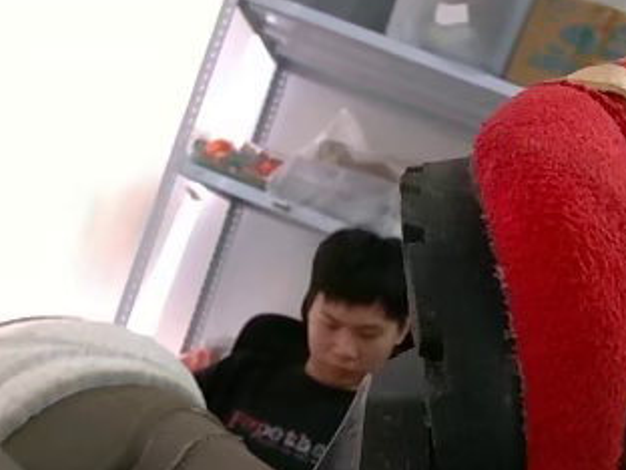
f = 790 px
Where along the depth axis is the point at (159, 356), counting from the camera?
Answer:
It's about 203 mm away.
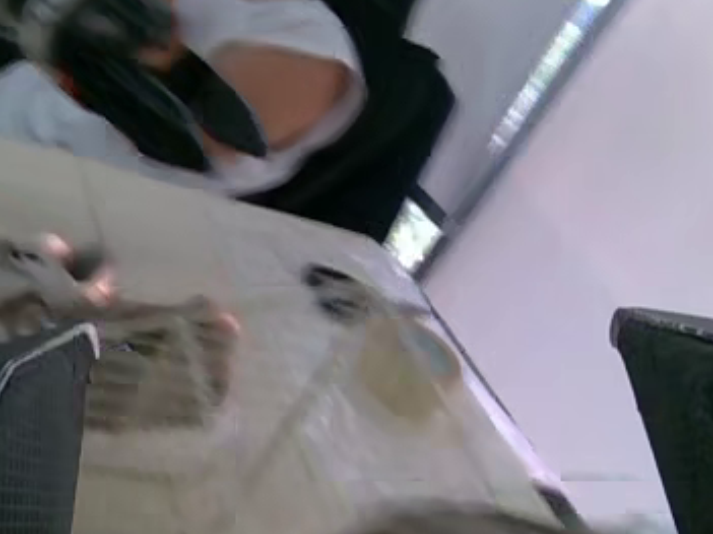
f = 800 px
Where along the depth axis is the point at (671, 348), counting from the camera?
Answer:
It's about 93 mm away.
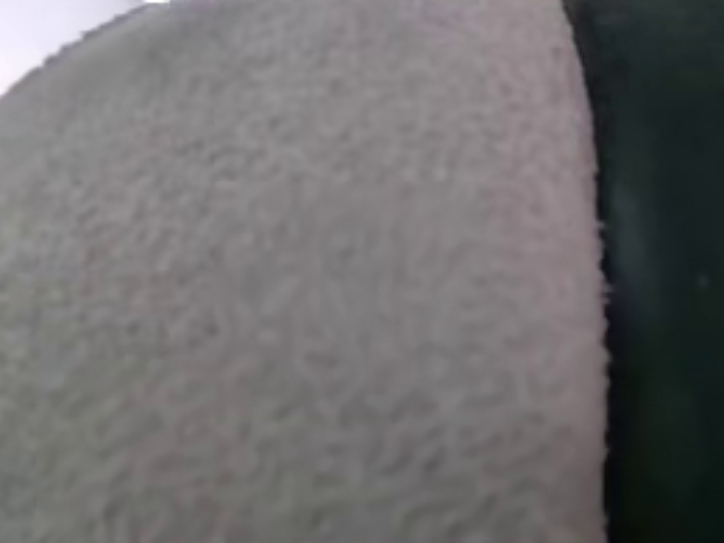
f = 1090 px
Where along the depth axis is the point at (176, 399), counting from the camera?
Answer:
It's about 69 mm away.
